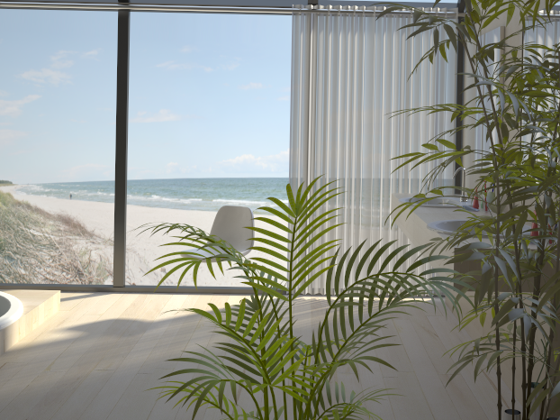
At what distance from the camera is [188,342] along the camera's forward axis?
467 centimetres

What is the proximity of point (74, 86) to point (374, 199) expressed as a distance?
433 inches

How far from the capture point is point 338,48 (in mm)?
5579

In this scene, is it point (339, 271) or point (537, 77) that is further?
point (339, 271)

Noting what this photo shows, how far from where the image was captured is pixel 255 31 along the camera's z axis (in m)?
15.8

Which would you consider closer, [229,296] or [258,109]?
[229,296]

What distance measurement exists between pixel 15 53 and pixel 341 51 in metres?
10.9

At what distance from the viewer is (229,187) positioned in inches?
638

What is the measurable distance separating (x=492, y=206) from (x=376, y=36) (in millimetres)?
3436

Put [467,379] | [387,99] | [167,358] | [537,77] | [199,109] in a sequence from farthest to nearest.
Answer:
[199,109], [387,99], [167,358], [467,379], [537,77]

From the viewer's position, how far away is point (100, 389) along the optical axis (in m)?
3.89

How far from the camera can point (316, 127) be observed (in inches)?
223

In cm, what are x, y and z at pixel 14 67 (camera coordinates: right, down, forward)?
(-494, -267, 1496)

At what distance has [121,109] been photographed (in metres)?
5.82

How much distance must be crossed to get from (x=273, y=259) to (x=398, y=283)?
14322 millimetres

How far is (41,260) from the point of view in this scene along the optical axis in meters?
15.6

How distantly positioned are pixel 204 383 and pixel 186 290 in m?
4.02

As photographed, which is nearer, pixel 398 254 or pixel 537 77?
pixel 537 77

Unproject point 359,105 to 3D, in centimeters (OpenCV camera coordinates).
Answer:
(57, -74, 565)

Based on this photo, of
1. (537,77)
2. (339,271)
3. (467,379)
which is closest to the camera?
(537,77)

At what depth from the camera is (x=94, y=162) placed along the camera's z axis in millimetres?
15739

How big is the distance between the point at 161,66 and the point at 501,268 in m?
14.5

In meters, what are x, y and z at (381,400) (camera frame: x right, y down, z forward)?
(0.47, 0.87, 3.76)
